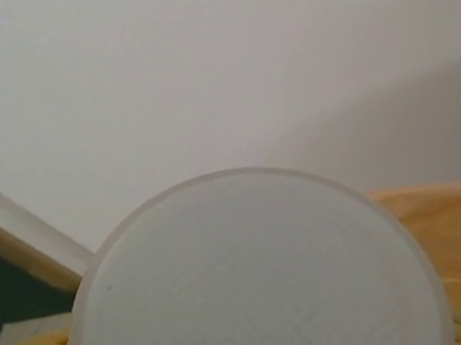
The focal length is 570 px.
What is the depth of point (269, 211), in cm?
6.9
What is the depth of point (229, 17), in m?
0.371
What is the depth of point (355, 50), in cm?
37.7
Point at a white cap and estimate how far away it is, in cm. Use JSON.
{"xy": [261, 339], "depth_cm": 5.8}
